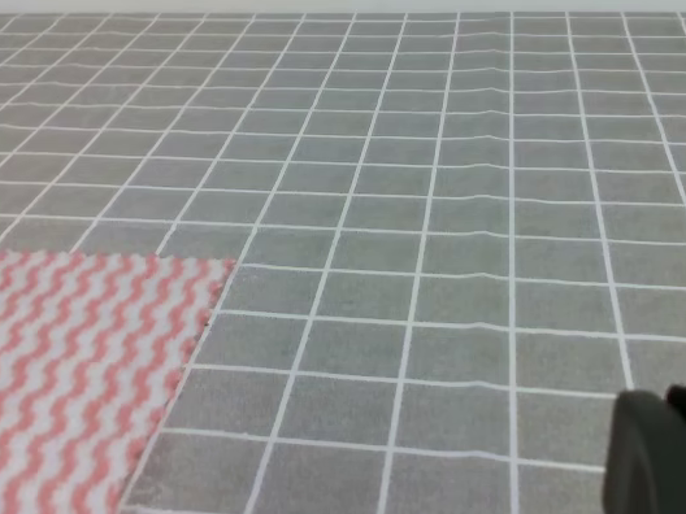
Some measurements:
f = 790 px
Which has more distance from the camera: the point at column 380, row 11 or the point at column 241, row 266?
point at column 380, row 11

Say which is nearer to the lens: the point at column 203, row 483 or the point at column 177, row 168.
point at column 203, row 483

Would you say the point at column 522, row 412 sits under 15 cm away from the camera? Return a boolean.
false

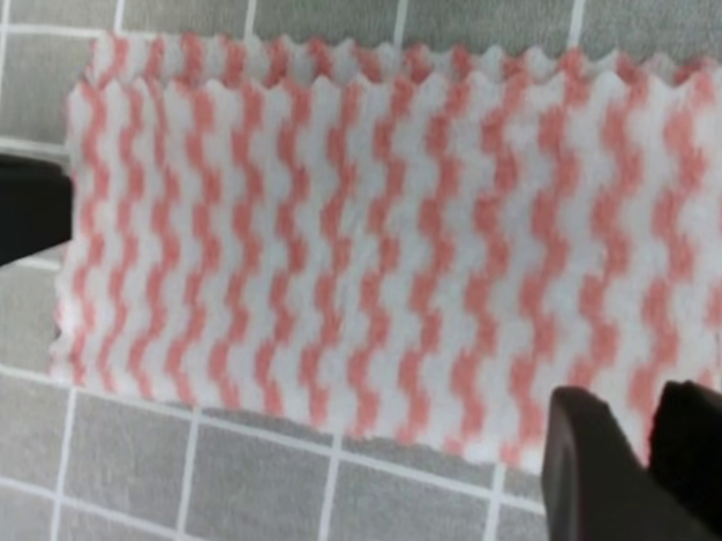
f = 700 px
Which has more distance from the camera: the point at column 14, row 496 or the point at column 549, row 140?
point at column 14, row 496

Say which is nearer to the lens: the point at column 179, row 331 or the point at column 509, row 85.
point at column 509, row 85

Would you say the point at column 431, row 350 sits under 10 cm away from the camera? Return a boolean.
false

